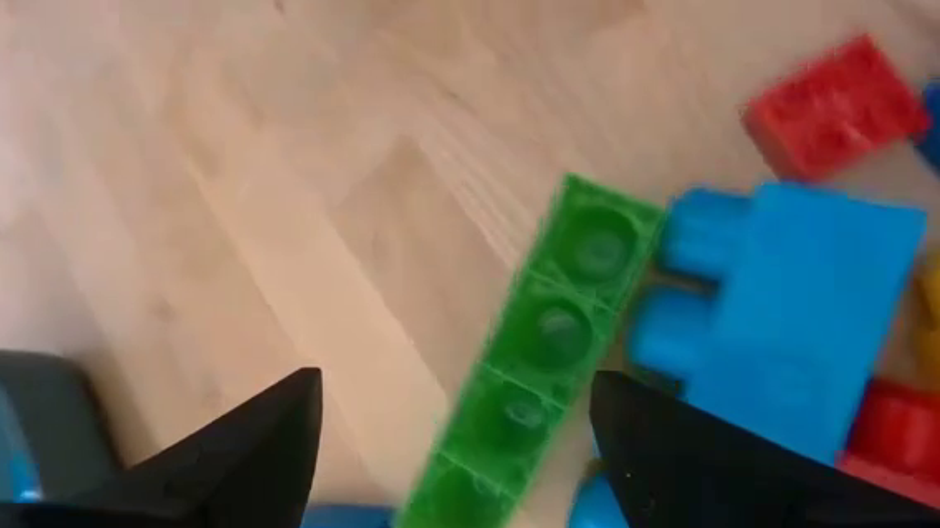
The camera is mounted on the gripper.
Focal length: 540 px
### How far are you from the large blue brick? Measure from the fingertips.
Distance from the claw tips to the large blue brick is estimated at 10.1 cm.

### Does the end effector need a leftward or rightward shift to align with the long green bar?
Relative to the gripper, the long green bar is on the right.

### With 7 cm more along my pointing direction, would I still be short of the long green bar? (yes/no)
No

